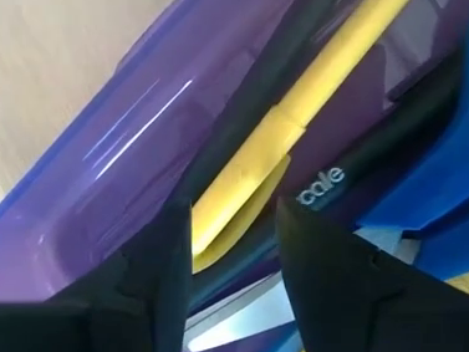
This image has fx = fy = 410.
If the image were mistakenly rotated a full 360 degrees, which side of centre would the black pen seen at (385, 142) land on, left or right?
Right
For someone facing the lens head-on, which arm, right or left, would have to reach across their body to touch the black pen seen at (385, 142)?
Right
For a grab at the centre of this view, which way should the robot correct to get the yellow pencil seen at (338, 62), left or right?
Right
